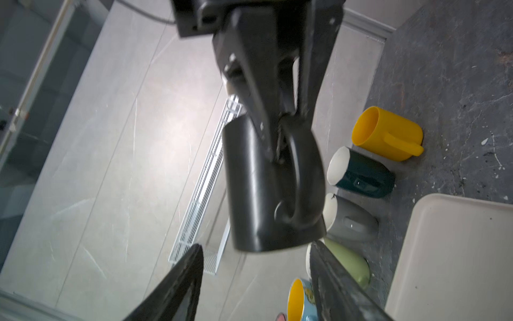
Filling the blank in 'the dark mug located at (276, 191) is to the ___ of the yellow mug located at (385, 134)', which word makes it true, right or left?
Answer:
left
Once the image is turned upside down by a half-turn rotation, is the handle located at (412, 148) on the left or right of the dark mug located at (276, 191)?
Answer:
left
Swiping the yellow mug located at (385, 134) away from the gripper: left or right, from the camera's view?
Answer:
right
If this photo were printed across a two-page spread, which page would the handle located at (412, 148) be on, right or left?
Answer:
right
